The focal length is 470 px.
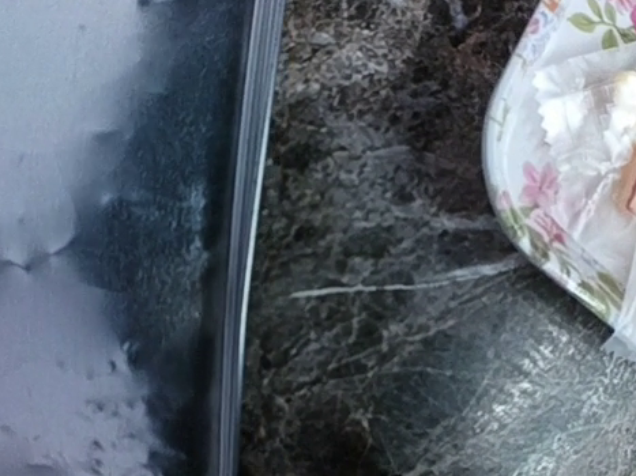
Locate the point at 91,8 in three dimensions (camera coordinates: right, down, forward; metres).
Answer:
(-0.048, -0.049, 0.084)

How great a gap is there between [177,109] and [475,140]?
0.198 feet

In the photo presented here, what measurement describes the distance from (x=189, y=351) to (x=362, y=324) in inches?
1.39

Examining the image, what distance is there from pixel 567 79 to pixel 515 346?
58mm

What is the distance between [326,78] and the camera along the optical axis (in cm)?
8.9

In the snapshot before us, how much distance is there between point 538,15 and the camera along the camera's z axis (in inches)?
2.90

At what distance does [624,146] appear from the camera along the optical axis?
3.34 inches

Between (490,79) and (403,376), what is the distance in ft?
0.21

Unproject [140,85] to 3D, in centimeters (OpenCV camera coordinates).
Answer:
(-3.5, -3.1, 8.6)

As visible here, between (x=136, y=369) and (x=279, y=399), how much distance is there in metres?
0.03

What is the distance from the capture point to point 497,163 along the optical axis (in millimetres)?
74

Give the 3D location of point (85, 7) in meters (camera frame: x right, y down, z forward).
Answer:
(-0.050, -0.050, 0.084)

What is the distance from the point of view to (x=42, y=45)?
8.4 centimetres

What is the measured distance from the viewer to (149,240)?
8.8 cm

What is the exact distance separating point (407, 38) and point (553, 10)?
30 millimetres

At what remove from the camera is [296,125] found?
0.293 feet

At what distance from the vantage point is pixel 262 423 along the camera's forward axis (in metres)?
0.09

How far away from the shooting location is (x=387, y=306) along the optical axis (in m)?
0.09
